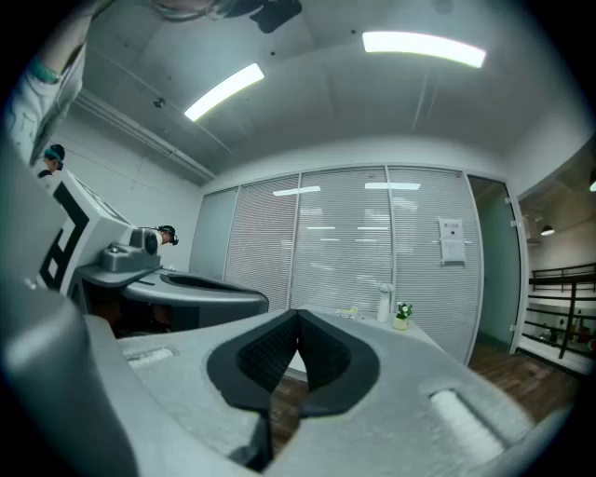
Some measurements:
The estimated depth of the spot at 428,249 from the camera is 1.19 metres.
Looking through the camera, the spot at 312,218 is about 1.72 metres away.
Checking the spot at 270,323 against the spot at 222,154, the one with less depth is the spot at 270,323.
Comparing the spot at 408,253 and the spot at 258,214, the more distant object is the spot at 258,214.
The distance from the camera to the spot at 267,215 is 1.96 metres.
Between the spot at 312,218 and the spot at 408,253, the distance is 1.16 metres.
